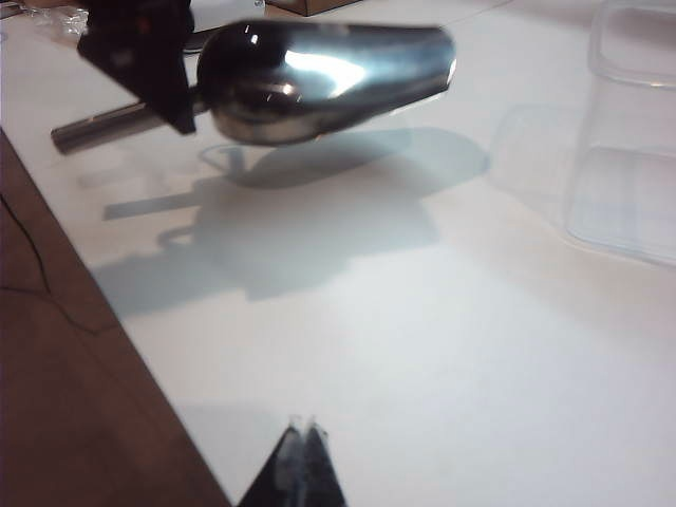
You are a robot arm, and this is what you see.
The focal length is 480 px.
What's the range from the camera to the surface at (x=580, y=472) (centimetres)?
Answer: Approximately 19.0 cm.
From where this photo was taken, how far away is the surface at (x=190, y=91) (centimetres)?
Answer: It's 29.3 cm away.
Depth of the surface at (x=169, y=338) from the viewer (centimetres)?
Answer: 25.4 cm or so.
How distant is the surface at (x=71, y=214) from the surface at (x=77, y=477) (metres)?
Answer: It's about 0.730 m.
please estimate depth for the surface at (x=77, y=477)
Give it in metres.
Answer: That's 0.862 m.
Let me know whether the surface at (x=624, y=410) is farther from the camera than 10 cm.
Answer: Yep
